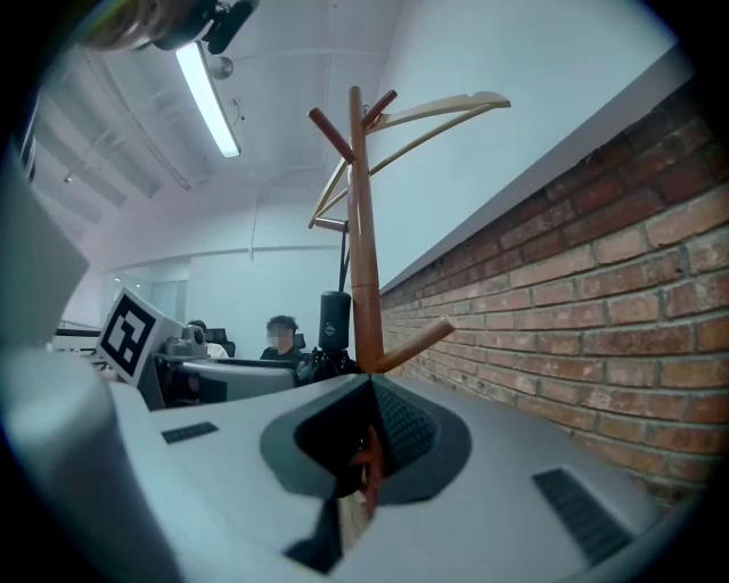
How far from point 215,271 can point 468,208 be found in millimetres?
2656

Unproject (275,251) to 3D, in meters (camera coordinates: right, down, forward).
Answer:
(-1.179, -0.489, 2.002)

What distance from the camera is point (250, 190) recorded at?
2085 mm

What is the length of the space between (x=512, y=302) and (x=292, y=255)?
2171mm

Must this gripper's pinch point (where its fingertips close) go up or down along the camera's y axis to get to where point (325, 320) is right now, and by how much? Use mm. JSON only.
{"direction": "up", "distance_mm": 21}

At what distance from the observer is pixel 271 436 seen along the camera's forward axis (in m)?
0.038

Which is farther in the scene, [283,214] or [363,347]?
[283,214]

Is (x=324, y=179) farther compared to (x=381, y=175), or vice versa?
(x=324, y=179)

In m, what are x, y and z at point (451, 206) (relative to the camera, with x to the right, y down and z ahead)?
(0.252, -0.250, 0.458)

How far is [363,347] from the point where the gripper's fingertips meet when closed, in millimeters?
70

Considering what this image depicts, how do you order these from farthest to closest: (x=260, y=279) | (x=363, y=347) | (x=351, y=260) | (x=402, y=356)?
(x=260, y=279)
(x=351, y=260)
(x=363, y=347)
(x=402, y=356)

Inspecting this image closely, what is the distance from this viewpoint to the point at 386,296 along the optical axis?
67.39 inches

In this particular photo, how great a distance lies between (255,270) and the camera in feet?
6.270

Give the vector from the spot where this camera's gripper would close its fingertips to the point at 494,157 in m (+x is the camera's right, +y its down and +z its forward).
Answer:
(0.290, -0.347, 0.167)

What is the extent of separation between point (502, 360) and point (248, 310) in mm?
2291

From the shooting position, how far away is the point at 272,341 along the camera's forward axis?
1.290m

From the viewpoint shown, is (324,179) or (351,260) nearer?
(351,260)

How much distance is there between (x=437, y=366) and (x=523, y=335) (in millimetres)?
514

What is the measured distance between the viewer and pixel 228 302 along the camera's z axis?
1.770m

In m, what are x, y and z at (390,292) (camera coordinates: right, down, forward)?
(0.206, 0.024, 1.584)

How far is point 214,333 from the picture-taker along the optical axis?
5.029 ft

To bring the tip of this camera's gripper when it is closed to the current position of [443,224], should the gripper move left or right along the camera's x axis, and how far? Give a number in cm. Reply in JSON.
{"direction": "right", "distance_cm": 25.1}

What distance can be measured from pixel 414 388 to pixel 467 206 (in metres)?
0.477

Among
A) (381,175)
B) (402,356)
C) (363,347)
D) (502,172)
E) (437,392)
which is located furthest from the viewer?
(381,175)

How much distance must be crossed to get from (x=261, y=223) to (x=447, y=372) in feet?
8.439

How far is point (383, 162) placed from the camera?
230 mm

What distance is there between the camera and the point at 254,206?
2.053 metres
